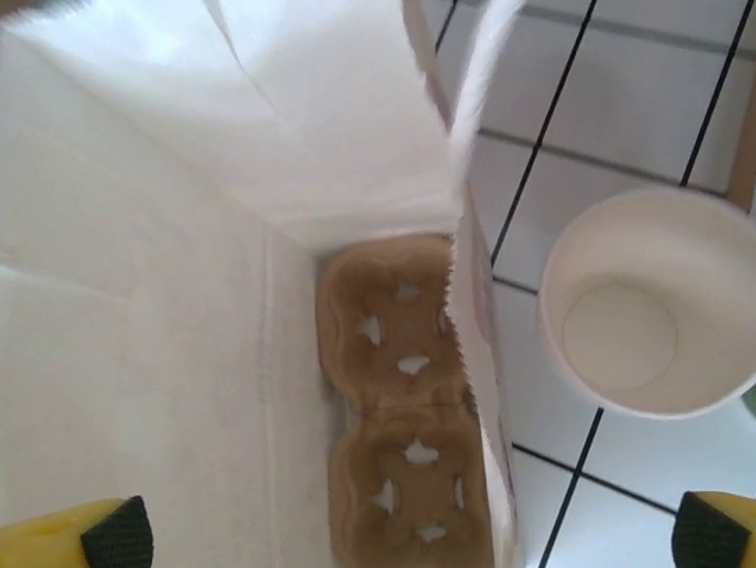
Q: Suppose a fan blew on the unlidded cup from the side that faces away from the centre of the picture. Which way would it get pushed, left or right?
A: left
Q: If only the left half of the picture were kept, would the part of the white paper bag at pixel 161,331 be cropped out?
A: no
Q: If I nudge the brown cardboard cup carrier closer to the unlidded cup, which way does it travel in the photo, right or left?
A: right
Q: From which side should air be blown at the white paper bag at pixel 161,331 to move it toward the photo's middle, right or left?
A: left
